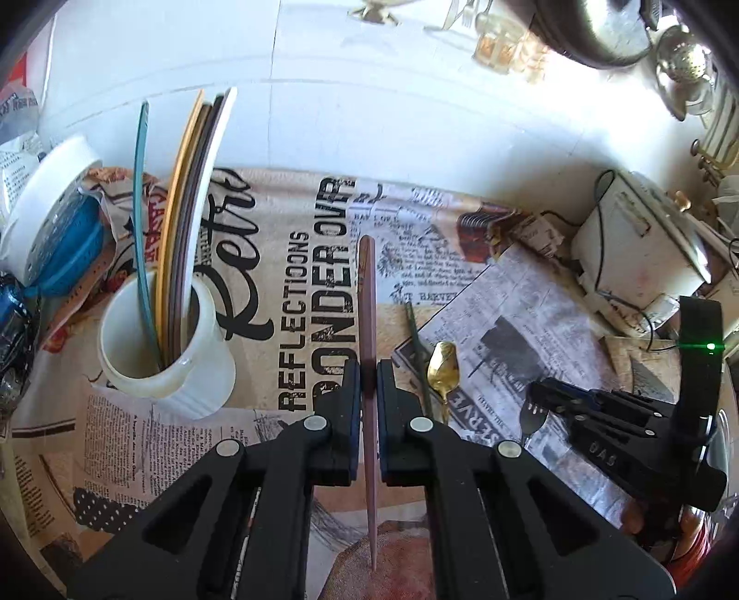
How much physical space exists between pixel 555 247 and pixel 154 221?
1.915 ft

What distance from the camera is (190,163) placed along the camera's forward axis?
0.443 ft

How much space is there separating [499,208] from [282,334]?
33.7 centimetres

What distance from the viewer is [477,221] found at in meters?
0.41

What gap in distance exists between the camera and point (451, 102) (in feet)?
0.89

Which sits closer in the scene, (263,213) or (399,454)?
(399,454)

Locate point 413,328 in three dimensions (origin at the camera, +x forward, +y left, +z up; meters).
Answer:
(0.279, -0.042, -0.031)

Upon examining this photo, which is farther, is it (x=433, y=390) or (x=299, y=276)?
(x=299, y=276)

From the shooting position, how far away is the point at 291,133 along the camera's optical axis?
0.934 ft

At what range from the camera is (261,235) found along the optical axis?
31.5 centimetres

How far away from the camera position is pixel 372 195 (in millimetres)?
330

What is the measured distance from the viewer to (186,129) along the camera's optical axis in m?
0.13

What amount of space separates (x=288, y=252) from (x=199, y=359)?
0.19m

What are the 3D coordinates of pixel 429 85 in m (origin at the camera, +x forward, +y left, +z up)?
(0.251, -0.067, 0.241)

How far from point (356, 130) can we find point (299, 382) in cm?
28.0

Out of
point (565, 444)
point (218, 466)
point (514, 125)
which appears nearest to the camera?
point (218, 466)

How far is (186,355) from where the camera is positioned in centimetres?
13.0
